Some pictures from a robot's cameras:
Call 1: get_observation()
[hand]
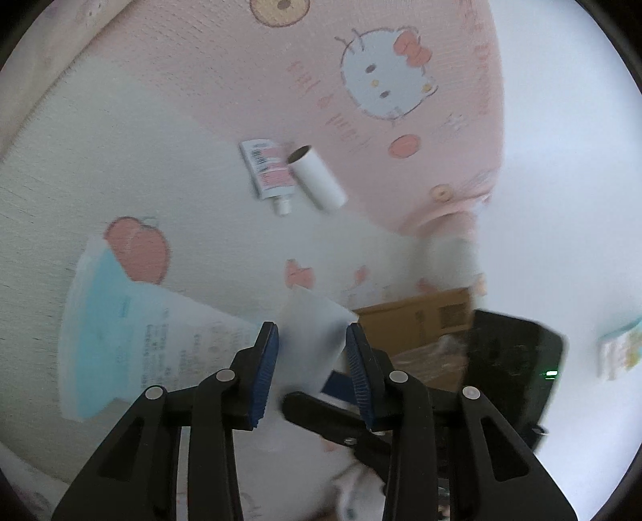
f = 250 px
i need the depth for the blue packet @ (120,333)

0.094 meters

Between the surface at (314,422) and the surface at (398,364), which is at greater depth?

the surface at (398,364)

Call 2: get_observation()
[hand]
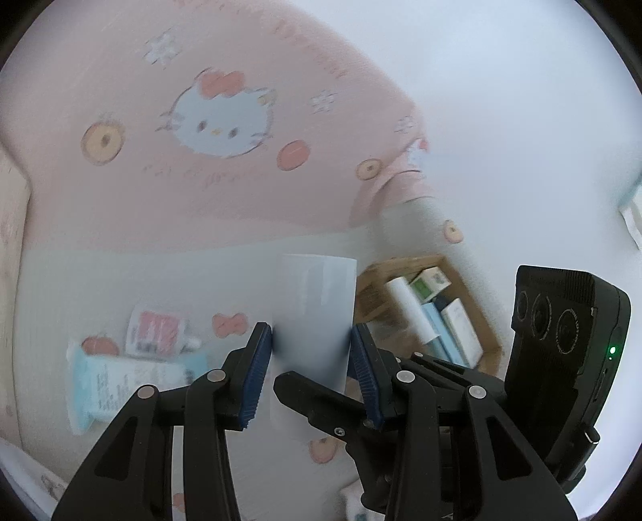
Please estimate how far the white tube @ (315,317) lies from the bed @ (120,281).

0.320 meters

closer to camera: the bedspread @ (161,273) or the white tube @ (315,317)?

the white tube

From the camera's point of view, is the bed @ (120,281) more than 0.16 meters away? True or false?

true

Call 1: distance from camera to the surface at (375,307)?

0.352 meters

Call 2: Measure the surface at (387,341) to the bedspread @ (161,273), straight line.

0.327 meters

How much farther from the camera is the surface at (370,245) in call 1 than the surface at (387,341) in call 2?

0.276 meters

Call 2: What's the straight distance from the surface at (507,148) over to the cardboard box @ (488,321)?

0.479 meters

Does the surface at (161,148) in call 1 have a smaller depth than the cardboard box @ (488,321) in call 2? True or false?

true

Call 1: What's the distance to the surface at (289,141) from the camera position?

0.322 meters

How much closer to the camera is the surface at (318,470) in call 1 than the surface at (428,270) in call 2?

0.180 meters

